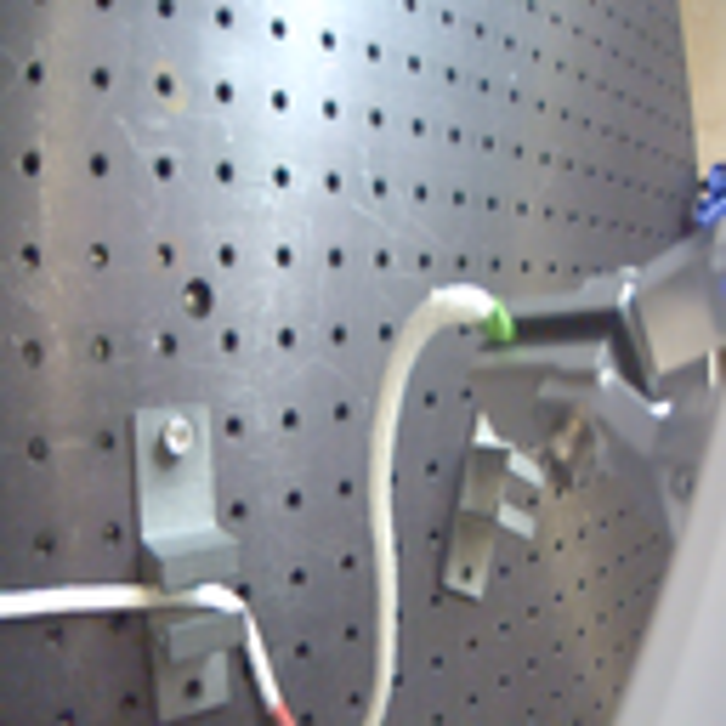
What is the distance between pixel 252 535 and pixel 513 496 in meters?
0.15

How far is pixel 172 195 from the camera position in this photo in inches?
8.28

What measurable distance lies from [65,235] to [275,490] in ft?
0.36

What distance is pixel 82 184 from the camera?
0.19m

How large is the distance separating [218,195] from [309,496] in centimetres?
9.8

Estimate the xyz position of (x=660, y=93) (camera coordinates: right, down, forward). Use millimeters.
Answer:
(241, -170, 433)

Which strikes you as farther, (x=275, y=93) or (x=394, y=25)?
(x=394, y=25)

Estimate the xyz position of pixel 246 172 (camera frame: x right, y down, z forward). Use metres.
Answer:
(-0.048, -0.058, 0.228)

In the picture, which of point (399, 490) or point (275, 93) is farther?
point (399, 490)

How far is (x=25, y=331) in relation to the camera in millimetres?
179

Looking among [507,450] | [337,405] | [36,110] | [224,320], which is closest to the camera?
[36,110]

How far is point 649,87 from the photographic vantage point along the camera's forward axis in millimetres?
420

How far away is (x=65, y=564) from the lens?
18.5 cm

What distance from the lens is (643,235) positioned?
1.331 ft

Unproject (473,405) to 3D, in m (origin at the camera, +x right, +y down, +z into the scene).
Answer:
(0.053, 0.014, 0.299)

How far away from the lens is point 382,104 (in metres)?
0.27

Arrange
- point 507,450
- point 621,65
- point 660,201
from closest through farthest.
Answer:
point 507,450 < point 621,65 < point 660,201

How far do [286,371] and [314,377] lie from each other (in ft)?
0.04

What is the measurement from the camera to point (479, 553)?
0.972 feet

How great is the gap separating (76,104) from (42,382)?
0.07m

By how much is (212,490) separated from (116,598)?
1.89 inches

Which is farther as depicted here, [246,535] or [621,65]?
[621,65]

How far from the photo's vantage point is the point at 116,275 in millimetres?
198
